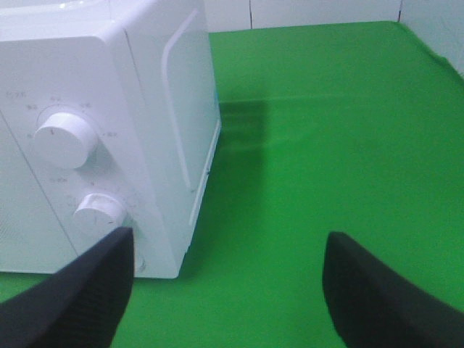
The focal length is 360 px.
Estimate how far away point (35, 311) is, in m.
0.067
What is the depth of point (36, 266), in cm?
36.1
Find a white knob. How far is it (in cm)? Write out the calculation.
Position in the image: (65, 141)
Opposite edges: (50, 162), (80, 118)
Size in pixels = sqrt((80 - 50)**2 + (162 - 118)**2) = 53 px
True size ~ 3.9 cm
Depth = focal length * true size / size in pixels = 360 * 3.9 / 53 = 26.5 cm
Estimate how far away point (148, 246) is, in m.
0.323
